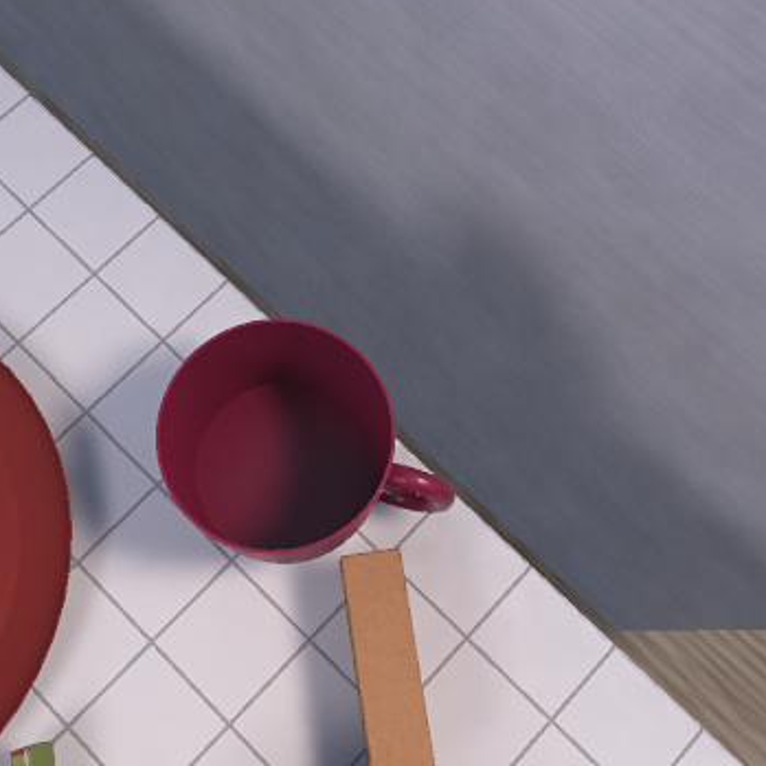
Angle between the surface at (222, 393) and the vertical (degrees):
4
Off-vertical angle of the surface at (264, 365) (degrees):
2
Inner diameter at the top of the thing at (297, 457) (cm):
9.3
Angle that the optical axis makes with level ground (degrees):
75
